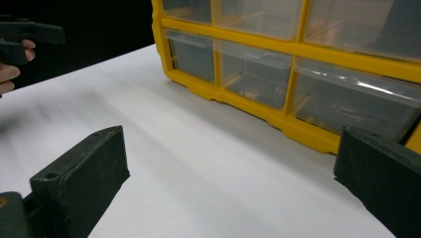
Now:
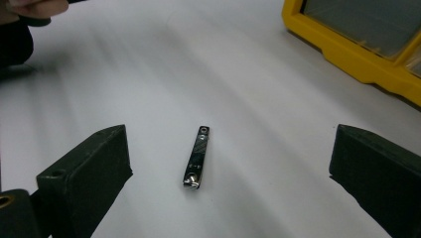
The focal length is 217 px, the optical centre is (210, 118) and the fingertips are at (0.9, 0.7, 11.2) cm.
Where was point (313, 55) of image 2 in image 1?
[184, 91]
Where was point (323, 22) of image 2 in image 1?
[185, 71]
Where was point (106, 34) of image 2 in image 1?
[46, 102]
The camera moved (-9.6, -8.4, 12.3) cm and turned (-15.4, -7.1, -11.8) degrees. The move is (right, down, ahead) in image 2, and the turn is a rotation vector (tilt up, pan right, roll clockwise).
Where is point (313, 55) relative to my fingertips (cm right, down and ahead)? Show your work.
Same point in image 1: (184, 91)
Lens distortion: small
Corrected for the turn = (184, 91) rotated by (15.4, 7.1, 11.8) degrees = (223, 26)
Shift in x = 223 - 313 = -90 px
Pixels from centre = 223 - 210 = 13 px
Depth = (focal length × move right - pixels from centre × move ahead) / shift = (217 × (-9.6) - 13 × 12.3) / (-90) = (-2083.2 - 159.9) / (-90) = -2243.1 / (-90) = 24.9 cm
Right of the camera ≈ 12.0 cm
Down from the camera ≈ -7.4 cm
Offset = (right, down, depth) - fingertips = (12.0, -7.4, 24.9) - (0.9, 0.7, 11.2) = (11.1, -8.1, 13.7) cm
If I closed now, would that point be between the fingertips? no
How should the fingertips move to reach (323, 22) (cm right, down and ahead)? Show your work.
Same point in image 1: (185, 71)
Lens distortion: small
Corrected for the turn = (185, 71) rotated by (15.4, 7.1, 11.8) degrees = (228, 3)
Shift in x = 228 - 323 = -95 px
Pixels from centre = 228 - 210 = 18 px
Depth = (focal length × move right - pixels from centre × move ahead) / shift = (217 × (-9.6) - 18 × 12.3) / (-95) = (-2083.2 - 221.4) / (-95) = -2304.6 / (-95) = 24.3 cm
Right of the camera ≈ 12.9 cm
Down from the camera ≈ -10.9 cm
Offset = (right, down, depth) - fingertips = (12.9, -10.9, 24.3) - (0.9, 0.7, 11.2) = (12.0, -11.6, 13.1) cm
If I closed now, would that point be between the fingertips? no
